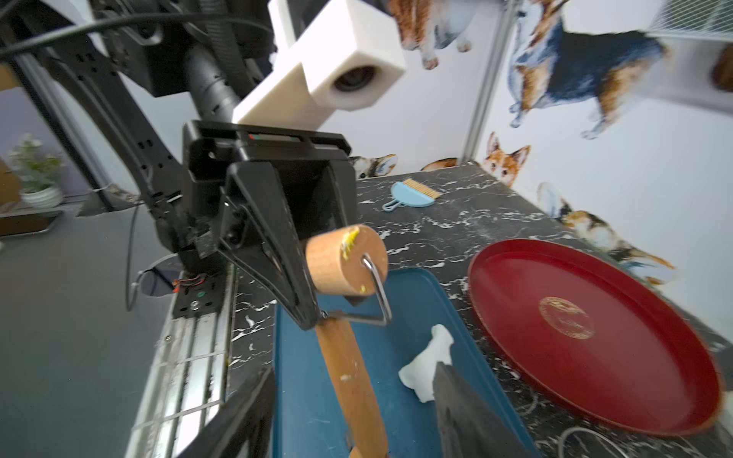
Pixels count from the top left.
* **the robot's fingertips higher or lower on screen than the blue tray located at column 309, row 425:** higher
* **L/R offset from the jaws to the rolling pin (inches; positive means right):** -0.4
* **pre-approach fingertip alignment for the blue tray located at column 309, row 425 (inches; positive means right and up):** (-2.1, -8.7)
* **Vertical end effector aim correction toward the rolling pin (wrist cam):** up
